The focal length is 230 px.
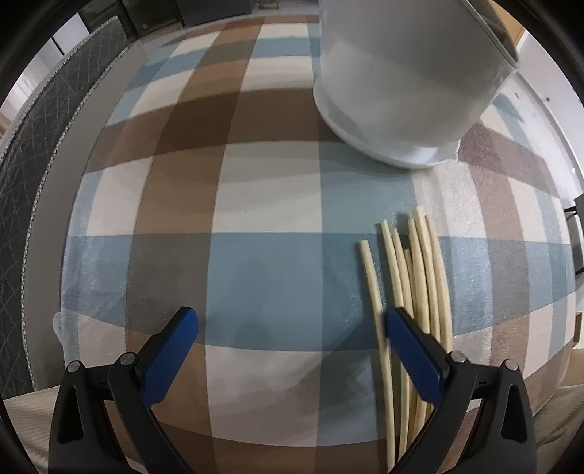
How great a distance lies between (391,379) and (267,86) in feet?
0.90

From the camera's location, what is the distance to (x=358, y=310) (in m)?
0.14

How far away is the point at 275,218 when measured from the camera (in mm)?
152

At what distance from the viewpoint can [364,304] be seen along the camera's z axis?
5.36 inches

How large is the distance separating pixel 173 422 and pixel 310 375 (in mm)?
122

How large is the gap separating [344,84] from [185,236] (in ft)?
0.50

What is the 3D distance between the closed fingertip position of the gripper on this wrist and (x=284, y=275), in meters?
0.02

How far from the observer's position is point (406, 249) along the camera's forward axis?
0.14 m

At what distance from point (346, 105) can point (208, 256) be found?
14.2 centimetres

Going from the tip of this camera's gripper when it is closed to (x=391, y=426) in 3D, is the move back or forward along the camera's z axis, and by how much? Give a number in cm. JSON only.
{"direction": "back", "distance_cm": 2.4}

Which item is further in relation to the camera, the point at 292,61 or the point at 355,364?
the point at 292,61

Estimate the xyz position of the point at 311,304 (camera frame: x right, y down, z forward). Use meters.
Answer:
(0.012, 0.035, 0.138)

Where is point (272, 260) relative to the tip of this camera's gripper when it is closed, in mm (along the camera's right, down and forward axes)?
(-12, -27, 15)

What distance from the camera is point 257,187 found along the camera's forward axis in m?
0.16

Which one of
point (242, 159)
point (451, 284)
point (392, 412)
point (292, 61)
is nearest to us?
point (392, 412)

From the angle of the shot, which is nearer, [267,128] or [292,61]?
[267,128]

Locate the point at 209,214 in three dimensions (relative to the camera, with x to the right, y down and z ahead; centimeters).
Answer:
(-6.0, -2.5, 15.6)

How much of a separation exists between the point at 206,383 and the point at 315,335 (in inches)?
3.33

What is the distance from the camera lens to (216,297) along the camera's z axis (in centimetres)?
14.3

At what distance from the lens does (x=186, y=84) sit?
19.6cm

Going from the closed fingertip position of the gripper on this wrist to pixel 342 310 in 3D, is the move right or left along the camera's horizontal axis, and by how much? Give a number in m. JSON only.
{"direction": "right", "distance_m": 0.032}

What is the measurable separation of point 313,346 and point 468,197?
0.580 ft

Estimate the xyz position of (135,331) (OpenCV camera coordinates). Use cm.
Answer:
(-12.4, 6.6, 14.0)

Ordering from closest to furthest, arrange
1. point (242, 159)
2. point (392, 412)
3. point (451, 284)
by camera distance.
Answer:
point (392, 412) < point (451, 284) < point (242, 159)

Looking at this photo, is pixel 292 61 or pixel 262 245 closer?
pixel 262 245

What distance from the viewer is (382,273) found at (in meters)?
0.14

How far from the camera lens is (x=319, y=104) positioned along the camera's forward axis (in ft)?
0.49
